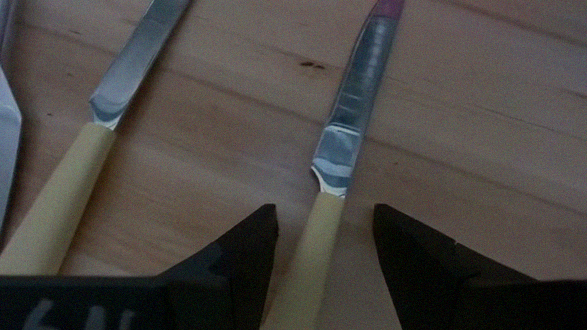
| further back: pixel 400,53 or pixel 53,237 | Pixel 400,53. |
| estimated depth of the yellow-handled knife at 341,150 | 4.3 in. |
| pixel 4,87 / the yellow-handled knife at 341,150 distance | 5.1 in. |
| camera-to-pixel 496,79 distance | 4.8 in. |
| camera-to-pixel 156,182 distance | 4.3 in. |
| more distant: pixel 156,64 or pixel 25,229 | Pixel 156,64. |
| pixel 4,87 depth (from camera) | 4.4 in. |
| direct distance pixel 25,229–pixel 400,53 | 5.9 in. |
